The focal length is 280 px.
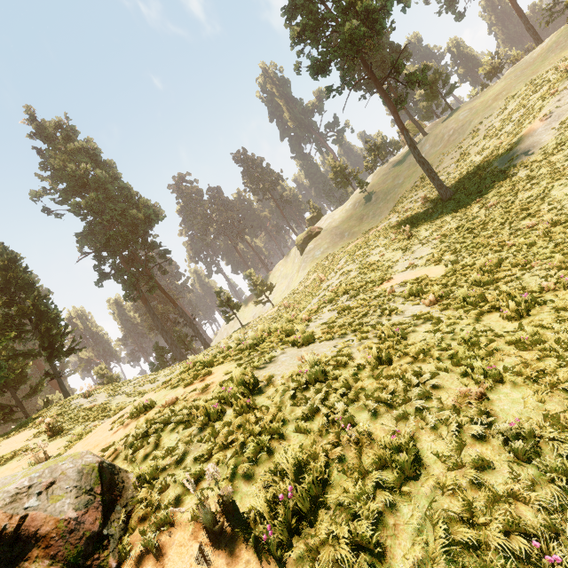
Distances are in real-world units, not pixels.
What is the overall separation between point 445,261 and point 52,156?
5071cm

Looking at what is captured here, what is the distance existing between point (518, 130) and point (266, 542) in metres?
27.0

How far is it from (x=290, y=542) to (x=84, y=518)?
241cm

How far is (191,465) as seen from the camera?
429 cm

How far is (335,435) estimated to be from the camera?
4047 mm

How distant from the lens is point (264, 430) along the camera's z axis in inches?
171

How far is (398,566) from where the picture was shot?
2.73 metres

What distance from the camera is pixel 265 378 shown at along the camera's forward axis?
18.9ft

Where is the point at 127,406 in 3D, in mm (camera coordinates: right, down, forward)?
(-4960, 3864, 8992)

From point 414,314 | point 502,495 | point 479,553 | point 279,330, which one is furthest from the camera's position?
point 279,330

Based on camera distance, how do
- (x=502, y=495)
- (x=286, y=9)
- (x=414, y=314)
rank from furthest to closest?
(x=286, y=9) > (x=414, y=314) > (x=502, y=495)

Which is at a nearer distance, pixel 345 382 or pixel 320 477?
pixel 320 477

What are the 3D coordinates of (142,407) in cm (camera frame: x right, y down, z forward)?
(-313, 274, 628)

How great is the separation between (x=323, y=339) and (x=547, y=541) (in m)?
5.02

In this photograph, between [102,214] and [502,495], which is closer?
[502,495]

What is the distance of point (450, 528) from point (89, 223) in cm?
4854

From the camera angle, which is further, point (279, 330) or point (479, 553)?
point (279, 330)

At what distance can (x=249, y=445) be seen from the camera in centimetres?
436

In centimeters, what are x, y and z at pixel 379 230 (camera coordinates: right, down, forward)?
(883, -497, 2630)

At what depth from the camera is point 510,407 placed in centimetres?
388

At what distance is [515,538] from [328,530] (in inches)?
69.1

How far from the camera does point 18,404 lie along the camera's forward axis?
89.0ft

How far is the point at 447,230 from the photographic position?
15320 millimetres
